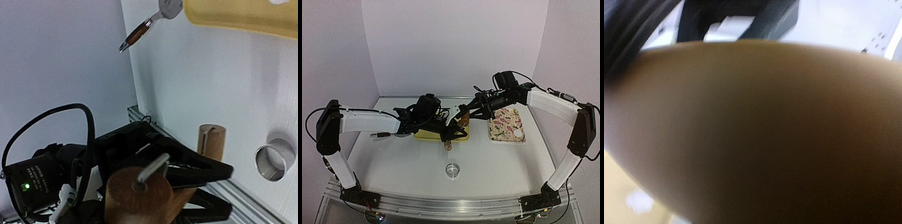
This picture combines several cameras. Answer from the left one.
Report the point-to-point distance between the surface at (276, 217) and the surface at (5, 90). Use a full sentence. Measured point to point, the surface at (276, 217) and the surface at (5, 90) are 808 mm apart.
Find the depth of the surface at (64, 102). Use a full sentence. The estimated depth of the surface at (64, 102) from the camera is 673 mm.
Compare the depth of the surface at (276, 217) and the surface at (124, 47); which is closer to the camera? Use a full sentence. From the camera's viewpoint, the closer of the surface at (276, 217) and the surface at (124, 47) is the surface at (276, 217).
does the surface at (5, 90) exceed 1300 mm in distance from the camera Nope
Who's farther from the camera here, the surface at (262, 123) or the surface at (214, 193)? Use a full sentence. Comparing the surface at (214, 193) and the surface at (262, 123), the more distant object is the surface at (214, 193).
